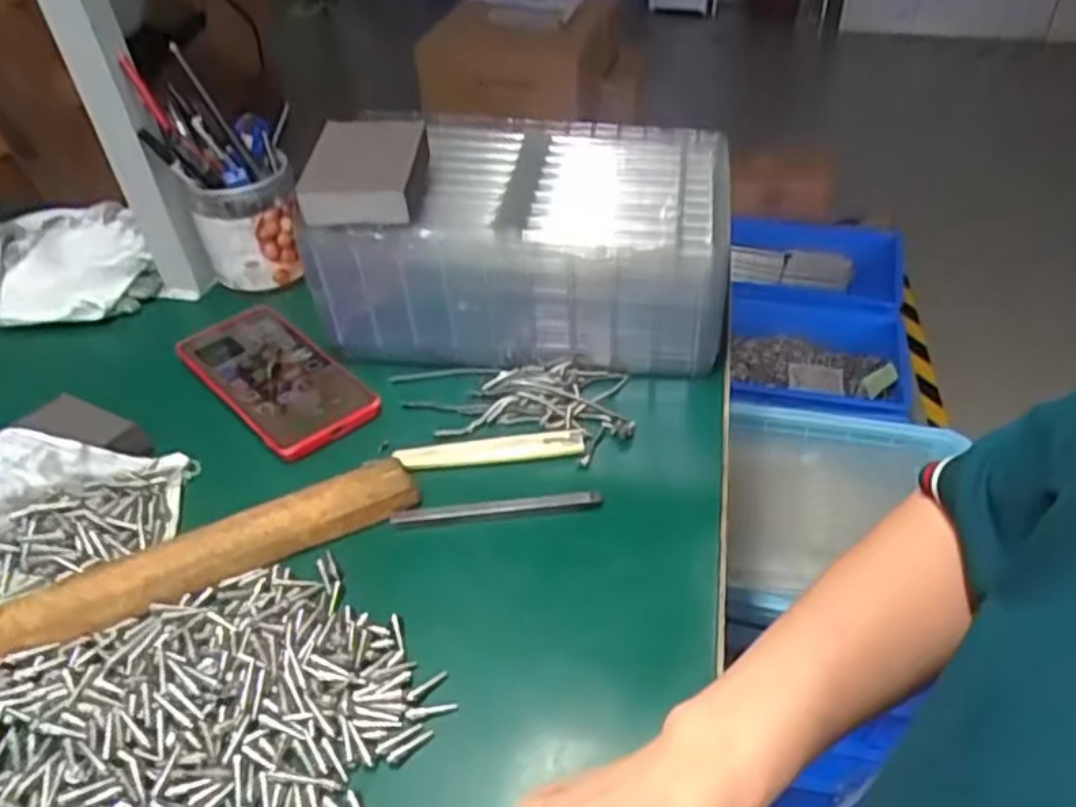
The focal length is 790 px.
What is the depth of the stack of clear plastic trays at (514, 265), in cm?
58.8
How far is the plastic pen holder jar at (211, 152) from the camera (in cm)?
60.3
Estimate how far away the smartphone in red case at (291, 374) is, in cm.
56.2
